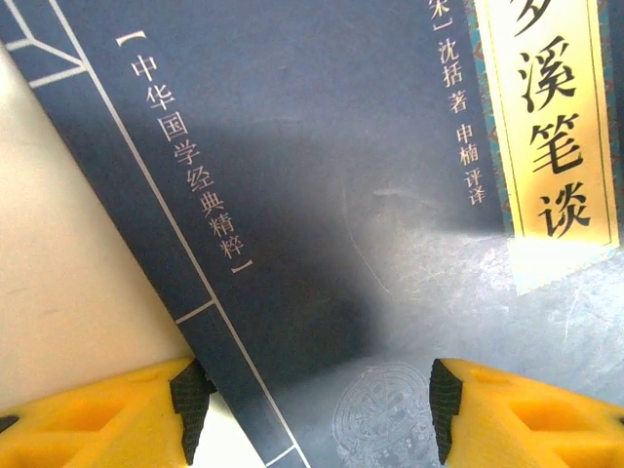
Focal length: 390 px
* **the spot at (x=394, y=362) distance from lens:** 10.5 centimeters
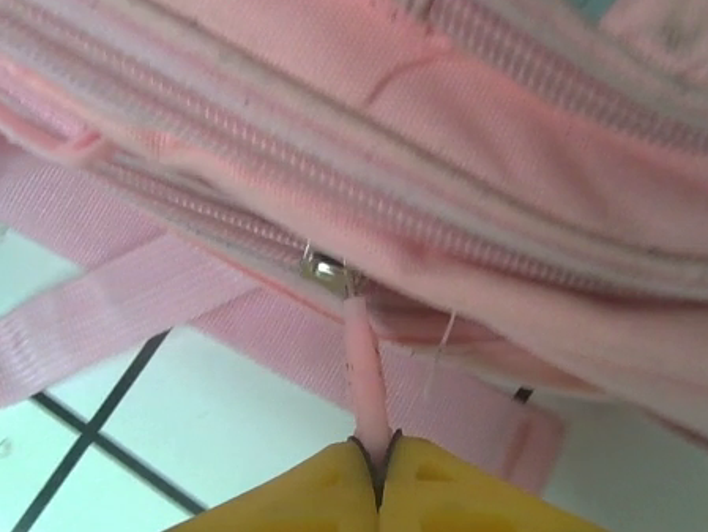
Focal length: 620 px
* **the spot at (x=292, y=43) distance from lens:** 8.4 centimeters
